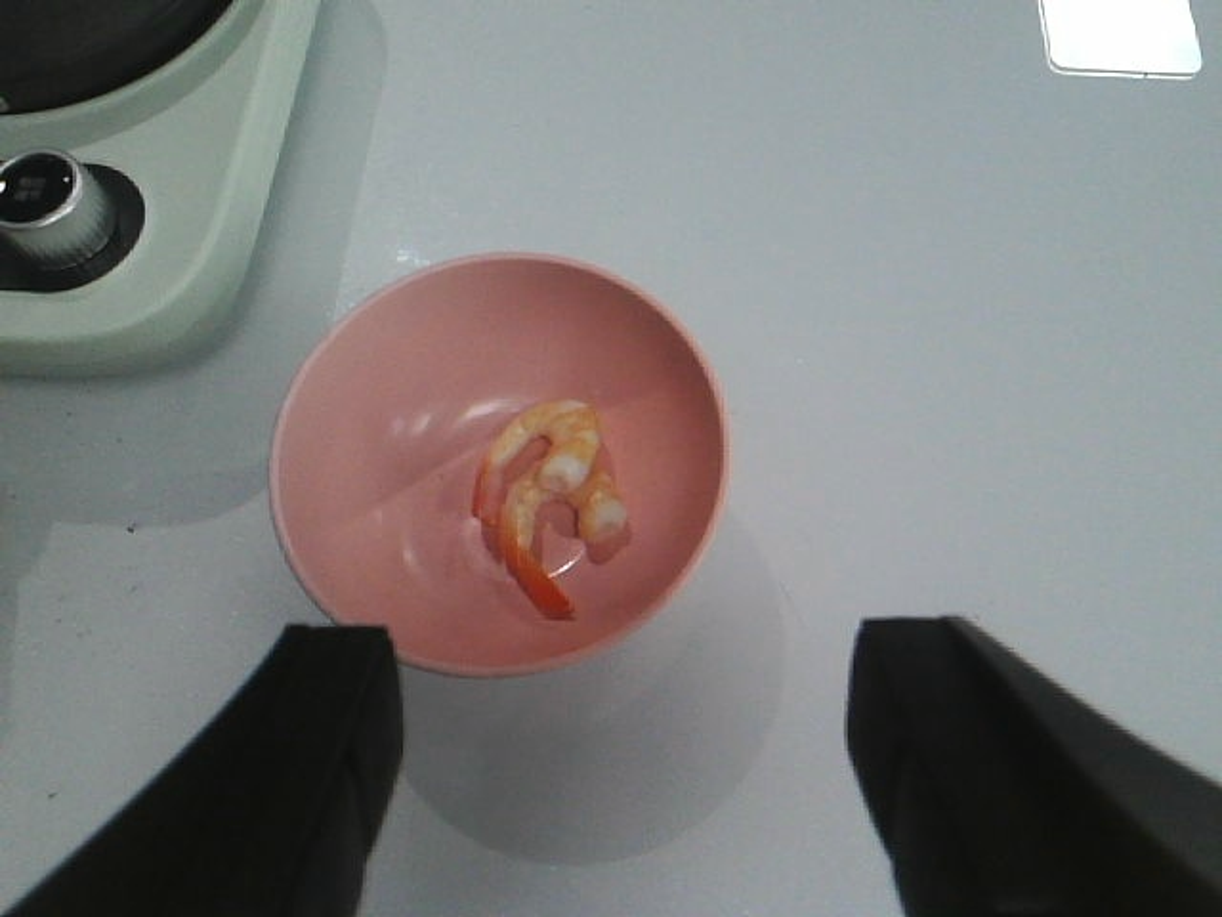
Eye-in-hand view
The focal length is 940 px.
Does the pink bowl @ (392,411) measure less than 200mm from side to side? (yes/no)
Yes.
